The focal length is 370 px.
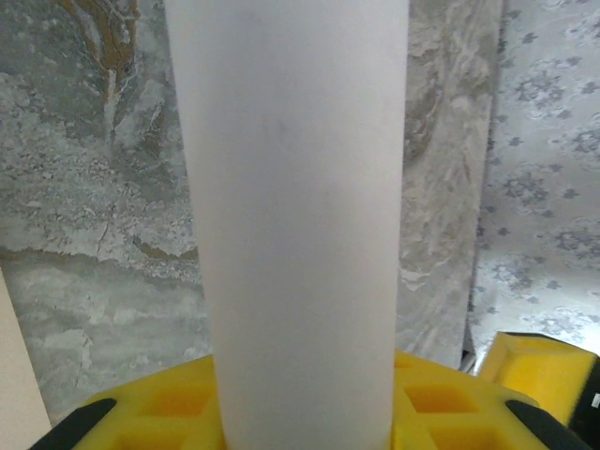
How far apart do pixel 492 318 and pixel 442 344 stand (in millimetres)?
145

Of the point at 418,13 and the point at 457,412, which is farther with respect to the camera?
the point at 418,13

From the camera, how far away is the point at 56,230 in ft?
0.375

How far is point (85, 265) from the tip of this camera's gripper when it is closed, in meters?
0.083

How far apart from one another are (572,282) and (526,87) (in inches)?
9.51

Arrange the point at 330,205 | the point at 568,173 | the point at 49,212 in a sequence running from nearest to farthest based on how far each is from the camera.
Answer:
the point at 330,205, the point at 49,212, the point at 568,173

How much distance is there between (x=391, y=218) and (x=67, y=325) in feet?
0.401

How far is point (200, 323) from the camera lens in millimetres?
162

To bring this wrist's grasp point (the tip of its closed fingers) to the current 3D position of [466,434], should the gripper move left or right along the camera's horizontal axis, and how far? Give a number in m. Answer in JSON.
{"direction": "right", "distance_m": 0.024}

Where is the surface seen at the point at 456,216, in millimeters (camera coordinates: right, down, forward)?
(155, -10, 375)

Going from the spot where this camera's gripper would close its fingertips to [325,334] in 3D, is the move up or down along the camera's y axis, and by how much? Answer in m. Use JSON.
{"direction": "up", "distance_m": 0.022}

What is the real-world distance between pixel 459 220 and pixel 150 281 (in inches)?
13.03

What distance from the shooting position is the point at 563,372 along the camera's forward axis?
148 mm

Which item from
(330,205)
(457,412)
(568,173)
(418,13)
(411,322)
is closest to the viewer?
(330,205)

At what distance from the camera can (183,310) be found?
15.4cm

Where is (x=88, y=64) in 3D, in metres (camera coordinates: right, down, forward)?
(-0.067, -0.050, 0.112)

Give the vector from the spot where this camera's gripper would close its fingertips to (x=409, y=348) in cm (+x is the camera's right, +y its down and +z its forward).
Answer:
(9.8, 8.1, 25.4)

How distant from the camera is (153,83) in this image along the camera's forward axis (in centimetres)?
12.8

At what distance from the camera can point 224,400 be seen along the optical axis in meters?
0.053

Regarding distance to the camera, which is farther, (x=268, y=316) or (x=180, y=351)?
(x=180, y=351)

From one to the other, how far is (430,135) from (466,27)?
10.4cm

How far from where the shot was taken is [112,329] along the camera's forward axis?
0.133 meters

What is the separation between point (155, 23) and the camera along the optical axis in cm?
12.5

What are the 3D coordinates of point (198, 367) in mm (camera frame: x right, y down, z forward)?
(-22, 29, 76)

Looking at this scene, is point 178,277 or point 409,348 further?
point 409,348

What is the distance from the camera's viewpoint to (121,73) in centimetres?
12.0

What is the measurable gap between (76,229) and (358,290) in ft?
0.358
